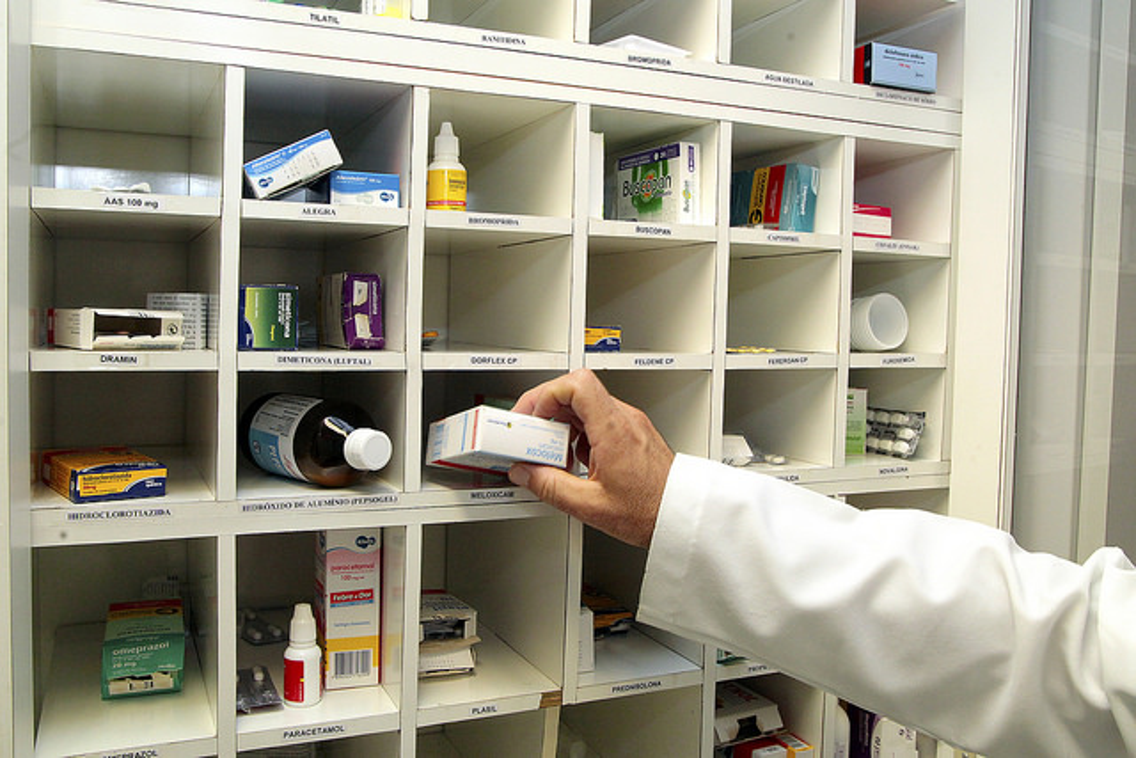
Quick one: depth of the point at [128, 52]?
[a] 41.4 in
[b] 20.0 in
a
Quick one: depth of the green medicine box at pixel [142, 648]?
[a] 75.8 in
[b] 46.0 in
b
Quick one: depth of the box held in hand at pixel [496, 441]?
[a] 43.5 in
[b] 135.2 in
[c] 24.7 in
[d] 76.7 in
a
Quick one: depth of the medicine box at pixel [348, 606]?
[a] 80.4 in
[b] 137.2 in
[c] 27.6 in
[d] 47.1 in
d
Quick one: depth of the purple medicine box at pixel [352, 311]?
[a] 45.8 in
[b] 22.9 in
a
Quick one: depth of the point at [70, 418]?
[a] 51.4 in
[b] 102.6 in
a
